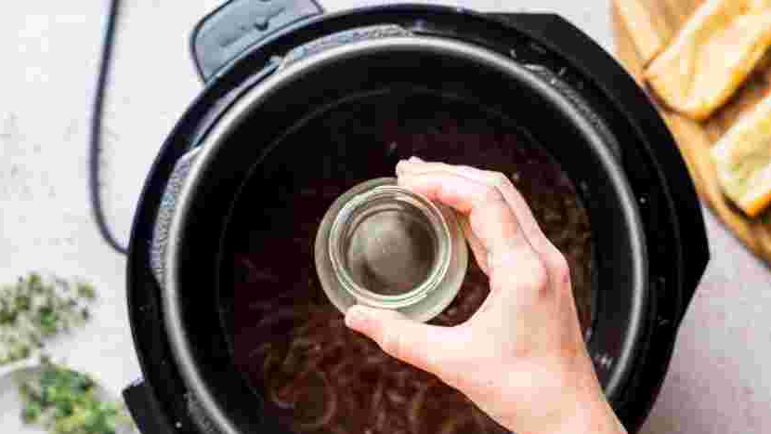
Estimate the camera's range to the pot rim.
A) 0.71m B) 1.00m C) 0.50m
A
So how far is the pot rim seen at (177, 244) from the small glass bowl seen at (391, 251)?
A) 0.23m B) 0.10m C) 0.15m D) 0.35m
B
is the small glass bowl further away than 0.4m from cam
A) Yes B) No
A
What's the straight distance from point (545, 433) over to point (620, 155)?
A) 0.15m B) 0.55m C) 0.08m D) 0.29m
A
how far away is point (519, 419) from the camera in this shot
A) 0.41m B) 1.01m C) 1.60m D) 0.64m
D
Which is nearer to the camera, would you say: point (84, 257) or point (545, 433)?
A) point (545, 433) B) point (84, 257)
A
